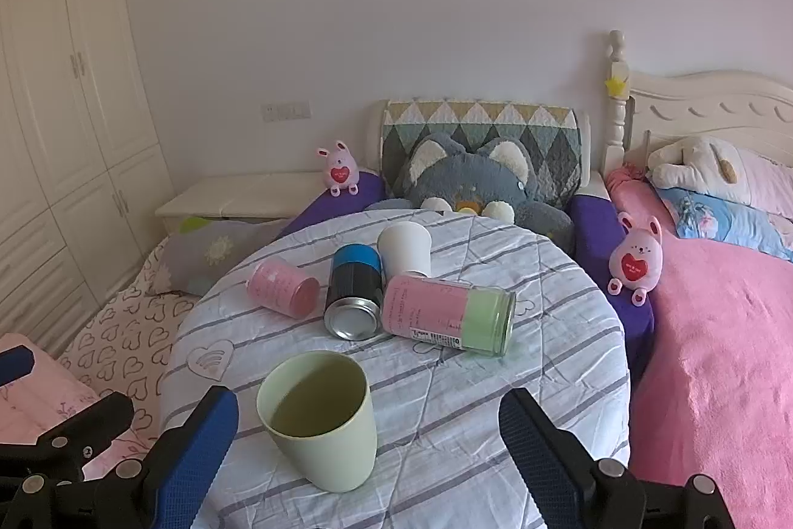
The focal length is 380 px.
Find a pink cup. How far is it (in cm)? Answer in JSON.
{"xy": [282, 290], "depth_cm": 43.0}
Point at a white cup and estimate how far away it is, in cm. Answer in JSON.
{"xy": [406, 248], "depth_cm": 44.9}
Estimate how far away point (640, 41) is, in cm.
77.1
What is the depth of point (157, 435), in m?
0.817
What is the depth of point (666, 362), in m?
0.514
